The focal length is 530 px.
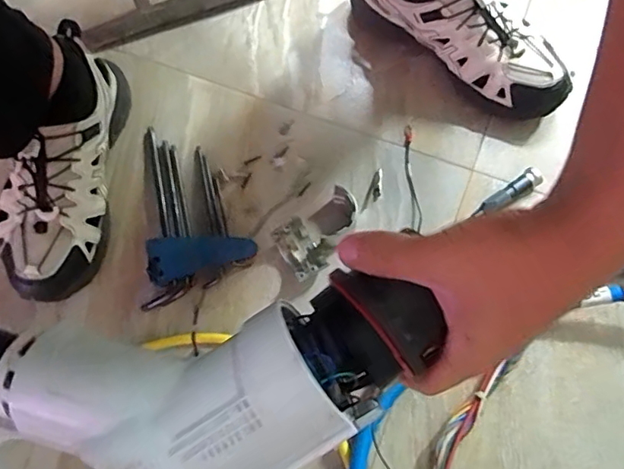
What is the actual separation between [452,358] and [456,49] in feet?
1.34

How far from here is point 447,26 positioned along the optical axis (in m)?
0.55

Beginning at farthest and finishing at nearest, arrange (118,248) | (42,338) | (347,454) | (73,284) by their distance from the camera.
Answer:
(118,248), (73,284), (347,454), (42,338)

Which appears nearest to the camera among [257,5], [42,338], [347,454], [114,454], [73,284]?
[114,454]

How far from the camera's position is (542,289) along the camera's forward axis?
232 mm

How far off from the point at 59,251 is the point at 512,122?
1.644 feet

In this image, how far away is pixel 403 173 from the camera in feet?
1.93

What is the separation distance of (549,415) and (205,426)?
1.268 feet

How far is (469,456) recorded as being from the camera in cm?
49.2

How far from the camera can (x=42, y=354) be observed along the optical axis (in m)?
0.29

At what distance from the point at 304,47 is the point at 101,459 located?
530mm

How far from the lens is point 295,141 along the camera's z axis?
60.4cm

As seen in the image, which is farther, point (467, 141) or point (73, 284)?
point (467, 141)

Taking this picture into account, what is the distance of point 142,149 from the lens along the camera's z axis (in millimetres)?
609

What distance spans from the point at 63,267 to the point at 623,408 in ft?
1.84

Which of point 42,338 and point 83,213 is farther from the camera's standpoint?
point 83,213

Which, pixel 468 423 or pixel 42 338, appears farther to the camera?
pixel 468 423

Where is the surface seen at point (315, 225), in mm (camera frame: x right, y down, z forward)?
(4, -10, 568)

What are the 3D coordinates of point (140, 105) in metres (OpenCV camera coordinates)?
(-0.201, -0.152, 0.625)

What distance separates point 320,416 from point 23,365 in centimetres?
16.7

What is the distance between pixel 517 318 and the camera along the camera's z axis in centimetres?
24.0

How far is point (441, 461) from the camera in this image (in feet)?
1.54

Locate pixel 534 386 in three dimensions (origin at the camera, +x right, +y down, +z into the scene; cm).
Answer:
(21.7, 14.8, 51.3)
